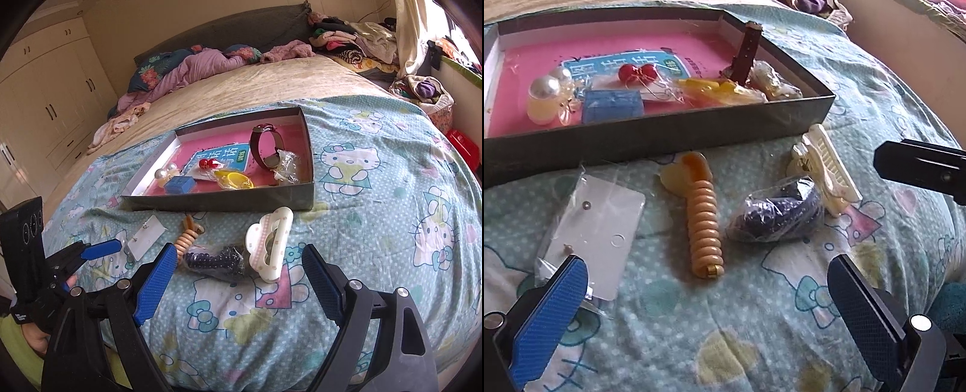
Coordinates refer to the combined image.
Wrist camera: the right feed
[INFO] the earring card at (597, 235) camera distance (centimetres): 14
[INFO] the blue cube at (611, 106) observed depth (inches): 7
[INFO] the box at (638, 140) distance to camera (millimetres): 177
